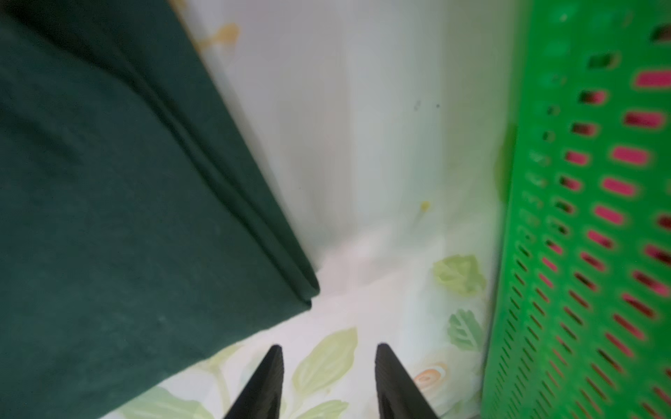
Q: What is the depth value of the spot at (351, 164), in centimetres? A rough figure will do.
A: Roughly 9 cm
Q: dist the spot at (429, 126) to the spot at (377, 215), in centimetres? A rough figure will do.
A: Roughly 4 cm
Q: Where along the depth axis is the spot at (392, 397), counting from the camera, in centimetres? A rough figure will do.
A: Roughly 7 cm
